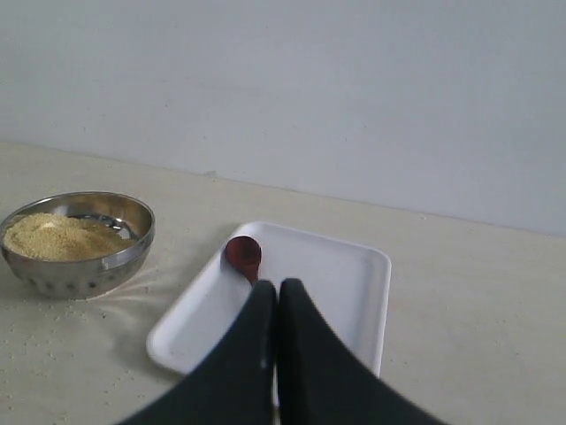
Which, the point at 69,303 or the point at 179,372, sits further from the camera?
the point at 69,303

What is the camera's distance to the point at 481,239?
62.4 cm

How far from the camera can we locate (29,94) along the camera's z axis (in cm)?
73.1

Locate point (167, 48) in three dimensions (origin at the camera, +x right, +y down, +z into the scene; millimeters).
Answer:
(-169, -216, 652)

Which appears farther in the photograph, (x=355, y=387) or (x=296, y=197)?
(x=296, y=197)

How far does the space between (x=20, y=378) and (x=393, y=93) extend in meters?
0.530

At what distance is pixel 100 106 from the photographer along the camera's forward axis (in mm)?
717

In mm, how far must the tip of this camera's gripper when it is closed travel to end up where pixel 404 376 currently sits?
312

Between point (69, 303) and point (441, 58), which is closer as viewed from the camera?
point (69, 303)

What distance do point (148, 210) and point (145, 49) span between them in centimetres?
31.1

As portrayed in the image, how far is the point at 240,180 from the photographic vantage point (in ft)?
2.371

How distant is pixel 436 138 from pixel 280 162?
0.770ft

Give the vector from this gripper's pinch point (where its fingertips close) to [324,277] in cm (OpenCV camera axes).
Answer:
(5.0, 6.4, 37.9)

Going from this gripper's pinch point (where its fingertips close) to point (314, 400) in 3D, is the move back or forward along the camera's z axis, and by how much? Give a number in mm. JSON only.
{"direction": "back", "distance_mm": 55}

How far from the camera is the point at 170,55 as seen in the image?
0.656 metres

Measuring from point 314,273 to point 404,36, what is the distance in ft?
1.074

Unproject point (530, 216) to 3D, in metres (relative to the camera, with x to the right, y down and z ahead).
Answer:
(0.368, 0.033, 0.650)

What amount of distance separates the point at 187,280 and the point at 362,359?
7.88 inches

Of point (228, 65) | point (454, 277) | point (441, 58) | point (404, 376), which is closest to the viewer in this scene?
point (404, 376)

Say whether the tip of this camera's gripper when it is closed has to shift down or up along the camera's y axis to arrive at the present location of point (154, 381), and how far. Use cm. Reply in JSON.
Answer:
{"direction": "down", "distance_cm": 11.8}

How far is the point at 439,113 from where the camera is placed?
60.8 centimetres

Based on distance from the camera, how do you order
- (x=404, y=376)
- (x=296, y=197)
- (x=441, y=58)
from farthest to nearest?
(x=296, y=197), (x=441, y=58), (x=404, y=376)

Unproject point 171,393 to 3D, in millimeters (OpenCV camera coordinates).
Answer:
(-17, 30, 67)

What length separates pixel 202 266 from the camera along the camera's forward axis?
0.497 m

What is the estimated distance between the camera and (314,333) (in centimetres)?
8.7

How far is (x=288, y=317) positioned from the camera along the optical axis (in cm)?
9.4

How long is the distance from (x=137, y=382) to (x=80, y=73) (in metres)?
0.528
